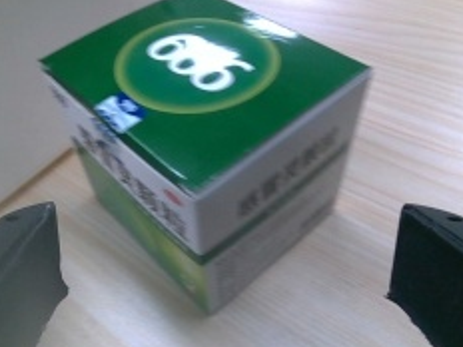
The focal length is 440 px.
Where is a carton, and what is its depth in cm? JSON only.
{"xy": [210, 134], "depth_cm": 12.2}
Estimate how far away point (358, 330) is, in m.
0.161
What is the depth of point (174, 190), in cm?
11.7
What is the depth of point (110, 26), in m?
0.162
